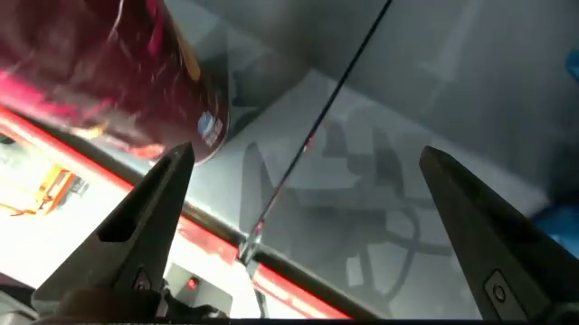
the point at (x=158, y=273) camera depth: 89 mm
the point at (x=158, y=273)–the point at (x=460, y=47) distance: 256 mm
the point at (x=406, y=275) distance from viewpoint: 191 mm
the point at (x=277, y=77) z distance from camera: 220 mm
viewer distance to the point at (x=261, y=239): 194 mm
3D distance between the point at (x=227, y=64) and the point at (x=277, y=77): 38 mm
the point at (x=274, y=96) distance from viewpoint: 217 mm
